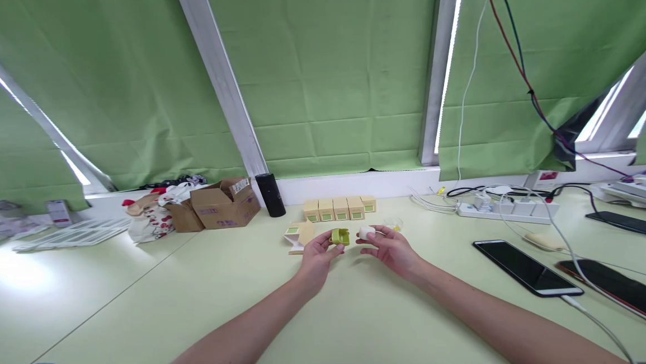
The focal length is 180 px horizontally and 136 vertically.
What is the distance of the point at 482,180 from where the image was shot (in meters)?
0.76

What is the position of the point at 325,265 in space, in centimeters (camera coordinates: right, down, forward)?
(0.4, 20.7, 33.0)

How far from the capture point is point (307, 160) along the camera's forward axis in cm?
82.5

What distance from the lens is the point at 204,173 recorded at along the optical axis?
2.947 ft

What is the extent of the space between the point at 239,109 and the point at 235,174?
375 millimetres

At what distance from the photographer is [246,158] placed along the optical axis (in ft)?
2.56

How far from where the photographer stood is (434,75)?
61.3 cm

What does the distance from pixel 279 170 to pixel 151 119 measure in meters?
0.56

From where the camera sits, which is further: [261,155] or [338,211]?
[261,155]

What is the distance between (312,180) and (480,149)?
72.3cm

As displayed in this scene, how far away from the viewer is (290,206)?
788 mm

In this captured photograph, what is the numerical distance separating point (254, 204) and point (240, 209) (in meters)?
0.11

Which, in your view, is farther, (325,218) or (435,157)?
(435,157)

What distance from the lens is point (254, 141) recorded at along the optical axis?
754mm

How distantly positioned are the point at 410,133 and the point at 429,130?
0.240 ft

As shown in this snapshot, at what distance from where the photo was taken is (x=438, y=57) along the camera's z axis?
0.59 m

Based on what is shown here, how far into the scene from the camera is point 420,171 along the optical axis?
0.78 m

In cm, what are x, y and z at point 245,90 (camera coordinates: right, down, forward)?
(-27.8, -43.6, 66.3)

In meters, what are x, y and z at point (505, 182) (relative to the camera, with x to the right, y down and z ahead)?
(0.792, 0.006, 0.743)

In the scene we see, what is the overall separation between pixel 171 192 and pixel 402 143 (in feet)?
3.14
